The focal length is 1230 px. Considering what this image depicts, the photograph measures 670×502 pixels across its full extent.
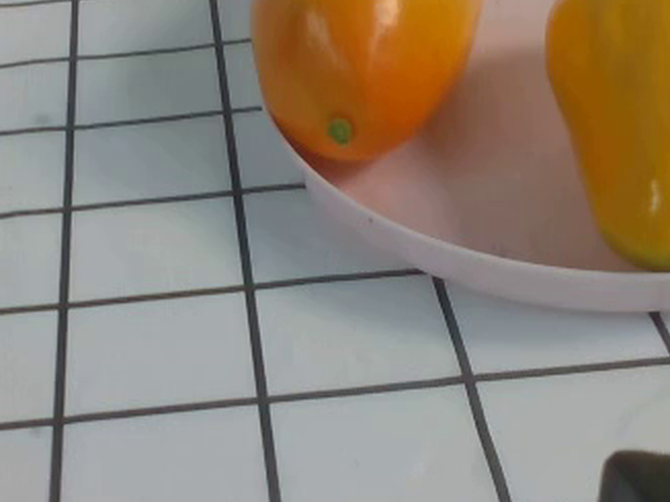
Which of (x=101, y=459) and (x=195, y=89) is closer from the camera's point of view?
(x=101, y=459)

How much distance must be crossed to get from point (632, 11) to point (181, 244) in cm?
12.7

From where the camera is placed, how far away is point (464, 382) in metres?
0.292

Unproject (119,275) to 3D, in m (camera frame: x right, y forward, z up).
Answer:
(-0.057, 0.322, -0.006)

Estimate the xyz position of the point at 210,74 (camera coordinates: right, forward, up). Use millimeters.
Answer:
(-40, 394, 56)

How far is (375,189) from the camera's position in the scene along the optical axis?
0.343m

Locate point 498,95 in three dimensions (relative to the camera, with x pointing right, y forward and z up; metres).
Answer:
(0.048, 0.377, 0.046)

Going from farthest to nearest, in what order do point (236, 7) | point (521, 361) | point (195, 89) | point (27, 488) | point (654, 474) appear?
point (236, 7), point (195, 89), point (521, 361), point (27, 488), point (654, 474)

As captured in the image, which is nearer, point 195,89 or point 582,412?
point 582,412

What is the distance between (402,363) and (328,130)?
0.066 m

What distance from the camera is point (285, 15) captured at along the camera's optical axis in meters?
0.317

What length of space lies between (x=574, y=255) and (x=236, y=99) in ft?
0.393

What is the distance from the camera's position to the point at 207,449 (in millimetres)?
278

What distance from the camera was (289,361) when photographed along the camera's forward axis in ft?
0.979

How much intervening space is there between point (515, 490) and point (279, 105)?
0.121 meters

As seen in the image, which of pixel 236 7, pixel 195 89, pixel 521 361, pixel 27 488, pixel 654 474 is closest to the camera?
pixel 654 474

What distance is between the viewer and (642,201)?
29.0cm

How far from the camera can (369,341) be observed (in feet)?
0.993

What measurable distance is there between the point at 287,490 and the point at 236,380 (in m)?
0.036

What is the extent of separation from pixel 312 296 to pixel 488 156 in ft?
0.238

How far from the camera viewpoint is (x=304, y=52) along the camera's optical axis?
1.030 feet

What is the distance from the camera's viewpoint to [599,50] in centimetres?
30.7

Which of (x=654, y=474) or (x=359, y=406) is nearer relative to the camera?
(x=654, y=474)
